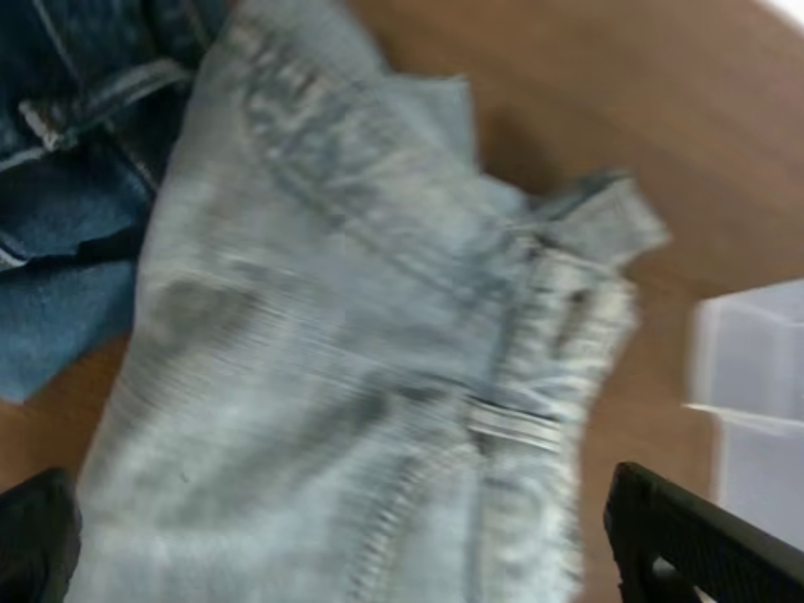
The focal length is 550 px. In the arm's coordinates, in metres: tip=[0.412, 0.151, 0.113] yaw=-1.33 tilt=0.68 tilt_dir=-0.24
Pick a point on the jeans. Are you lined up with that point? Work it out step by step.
Jeans: pixel (387, 319)
Going straight down, the gripper lands at: (248, 440)
Offset right in the image ≈ 0.051 m
Offset up in the image ≈ 0.042 m
Image right, in the arm's axes = (cos(yaw), sin(yaw)) = (cos(-1.33), sin(-1.33)) = (0.238, -0.971)
Image up, in the arm's axes = (-sin(yaw), cos(yaw)) = (0.971, 0.238)
Move = offset right * image right + offset up * image up = 0.051 * (0.238, -0.971) + 0.042 * (0.971, 0.238) = (0.053, -0.040) m
Goal = tip + move = (0.412, 0.151) + (0.053, -0.040) = (0.465, 0.111) m
Length of the move = sqrt(0.053^2 + (-0.040)^2) = 0.066 m
Lined up (within 0.02 m)? 0.066 >= 0.02, so no
